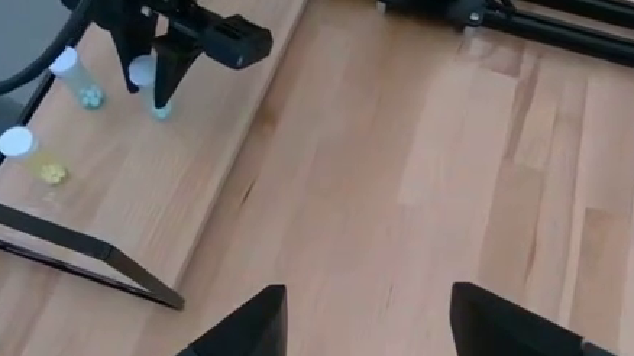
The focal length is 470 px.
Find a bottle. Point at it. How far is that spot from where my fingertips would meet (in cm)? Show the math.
Where the fingertips would meet: at (376, 307), depth ≈ 10.9 cm
Bottle: at (18, 142), depth ≈ 36.8 cm
Ahead = object depth − fingertip depth = 36.8 − 10.9 = 25.9 cm
Right of the fingertips ≈ -25.8 cm
Down from the fingertips ≈ -8.5 cm
Straight-line distance = √(ahead² + right² + down²) = √(25.9² + (-25.8)² + (-8.5)²) = 37.5 cm
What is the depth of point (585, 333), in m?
0.439
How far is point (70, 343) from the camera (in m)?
0.425
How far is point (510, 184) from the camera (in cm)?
48.8
